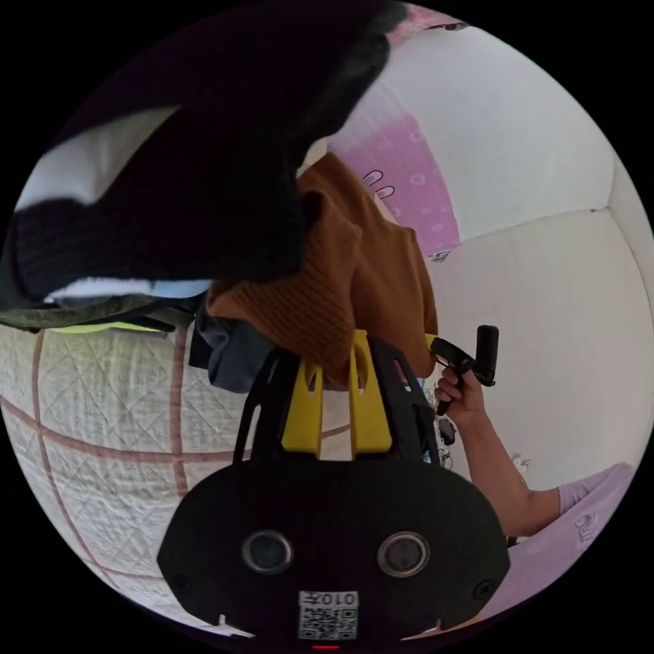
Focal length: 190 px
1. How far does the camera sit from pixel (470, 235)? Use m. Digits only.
1.31
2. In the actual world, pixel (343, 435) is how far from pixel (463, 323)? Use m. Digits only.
1.48
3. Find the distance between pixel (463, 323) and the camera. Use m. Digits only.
1.37
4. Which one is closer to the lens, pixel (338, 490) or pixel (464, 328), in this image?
pixel (338, 490)
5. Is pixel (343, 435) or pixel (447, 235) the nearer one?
pixel (343, 435)
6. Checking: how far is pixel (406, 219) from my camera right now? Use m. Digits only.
1.17
